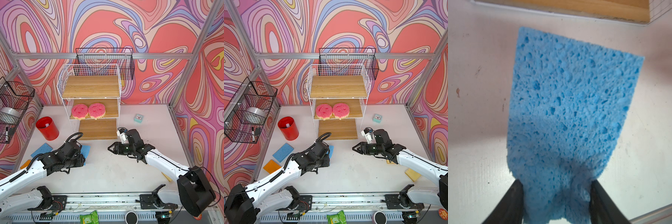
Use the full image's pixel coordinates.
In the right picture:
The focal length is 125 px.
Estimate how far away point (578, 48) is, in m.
0.071
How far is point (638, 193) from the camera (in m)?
0.245
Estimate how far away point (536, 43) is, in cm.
7.1
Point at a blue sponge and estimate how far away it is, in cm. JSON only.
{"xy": [568, 106], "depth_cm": 7.6}
